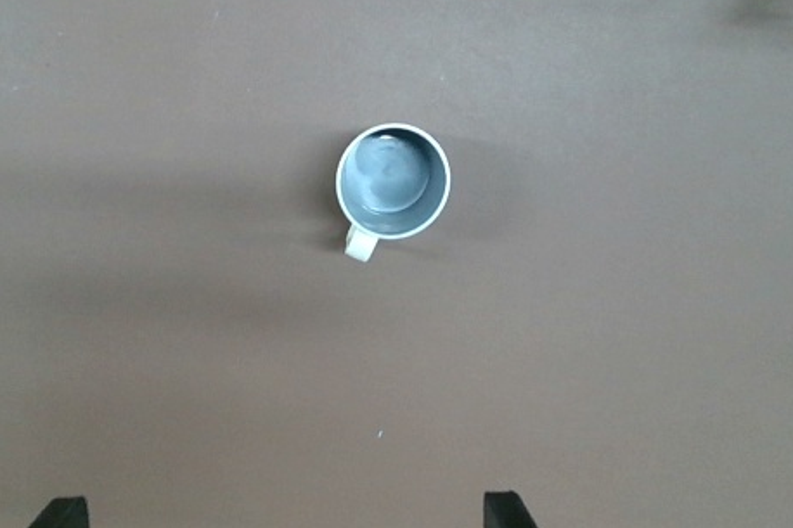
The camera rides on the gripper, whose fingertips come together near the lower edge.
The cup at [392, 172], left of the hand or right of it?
Right.
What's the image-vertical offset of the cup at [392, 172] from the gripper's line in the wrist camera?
8.7 centimetres up.
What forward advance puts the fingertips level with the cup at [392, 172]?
Approximately 42.1 centimetres.
